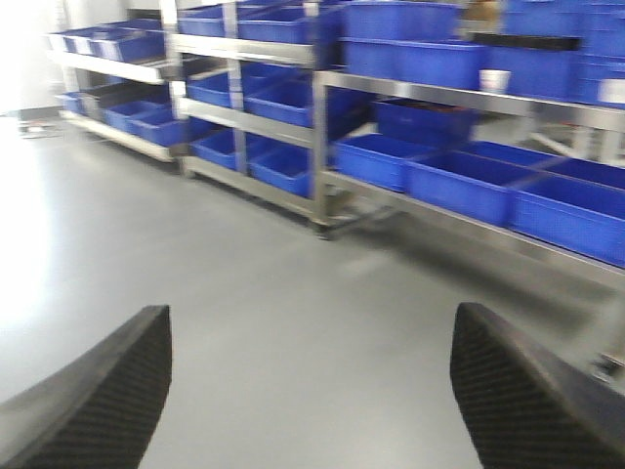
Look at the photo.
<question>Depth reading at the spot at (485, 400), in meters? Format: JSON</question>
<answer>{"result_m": 0.1}</answer>
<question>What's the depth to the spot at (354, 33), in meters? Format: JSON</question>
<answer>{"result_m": 2.2}</answer>
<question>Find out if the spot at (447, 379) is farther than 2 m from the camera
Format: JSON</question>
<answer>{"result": false}</answer>
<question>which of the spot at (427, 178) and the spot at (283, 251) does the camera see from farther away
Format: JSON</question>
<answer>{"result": "spot at (283, 251)"}</answer>
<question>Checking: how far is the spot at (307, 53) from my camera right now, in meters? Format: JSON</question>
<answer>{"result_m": 2.3}</answer>
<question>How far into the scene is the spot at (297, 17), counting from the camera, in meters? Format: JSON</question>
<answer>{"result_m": 2.5}</answer>
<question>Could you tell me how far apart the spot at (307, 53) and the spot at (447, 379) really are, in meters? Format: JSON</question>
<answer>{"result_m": 1.5}</answer>
